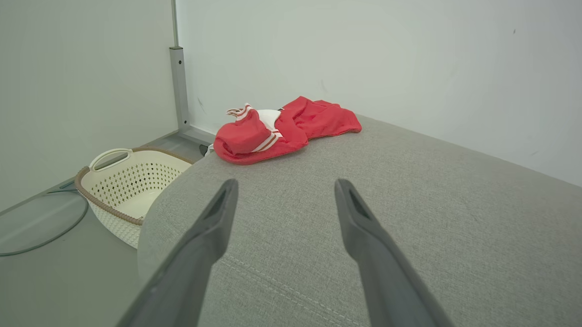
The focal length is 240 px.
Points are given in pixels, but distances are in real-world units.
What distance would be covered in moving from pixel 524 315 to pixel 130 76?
917mm

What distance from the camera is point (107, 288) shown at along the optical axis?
0.46 m

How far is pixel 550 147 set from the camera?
1.819 feet

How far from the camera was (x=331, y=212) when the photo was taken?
274 millimetres

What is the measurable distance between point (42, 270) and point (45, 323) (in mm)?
136

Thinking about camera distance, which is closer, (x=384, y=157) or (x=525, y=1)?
(x=384, y=157)

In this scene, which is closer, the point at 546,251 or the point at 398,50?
the point at 546,251

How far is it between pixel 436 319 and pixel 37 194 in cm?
83.4

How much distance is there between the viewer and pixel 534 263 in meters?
0.24

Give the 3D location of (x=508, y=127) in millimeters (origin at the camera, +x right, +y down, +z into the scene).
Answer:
(518, -88, 573)

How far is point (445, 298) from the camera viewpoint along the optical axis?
0.21 meters

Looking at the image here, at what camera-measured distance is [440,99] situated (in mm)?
603

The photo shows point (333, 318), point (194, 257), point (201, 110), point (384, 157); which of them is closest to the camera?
point (194, 257)

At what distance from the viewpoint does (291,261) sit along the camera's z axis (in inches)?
9.12

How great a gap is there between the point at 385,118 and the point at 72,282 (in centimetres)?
84.2

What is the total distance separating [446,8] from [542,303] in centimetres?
58.1

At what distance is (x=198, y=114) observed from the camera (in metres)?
0.91

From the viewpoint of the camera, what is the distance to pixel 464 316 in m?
0.20

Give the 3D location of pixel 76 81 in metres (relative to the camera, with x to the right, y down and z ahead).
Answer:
(-0.531, -0.205, 0.566)

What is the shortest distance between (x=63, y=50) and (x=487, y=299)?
2.841ft

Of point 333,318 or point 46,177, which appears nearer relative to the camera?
point 333,318

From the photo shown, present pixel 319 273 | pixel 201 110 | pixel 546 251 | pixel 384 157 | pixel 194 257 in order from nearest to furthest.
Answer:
pixel 194 257 < pixel 319 273 < pixel 546 251 < pixel 384 157 < pixel 201 110

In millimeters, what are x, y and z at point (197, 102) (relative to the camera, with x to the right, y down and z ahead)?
(-348, -228, 891)
